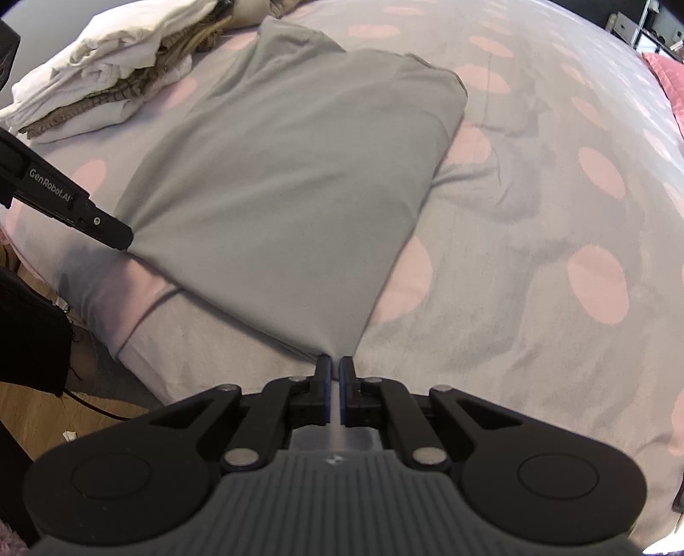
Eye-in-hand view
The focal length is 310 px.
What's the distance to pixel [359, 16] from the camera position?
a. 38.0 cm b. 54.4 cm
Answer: a.
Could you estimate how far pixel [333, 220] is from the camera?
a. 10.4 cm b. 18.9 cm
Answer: b.
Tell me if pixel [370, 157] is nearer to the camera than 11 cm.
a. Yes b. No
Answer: b.
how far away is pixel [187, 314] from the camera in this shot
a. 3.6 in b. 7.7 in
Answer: b.
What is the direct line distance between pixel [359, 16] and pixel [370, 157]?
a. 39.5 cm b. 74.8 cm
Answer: a.
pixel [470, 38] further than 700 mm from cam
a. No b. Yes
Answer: a.
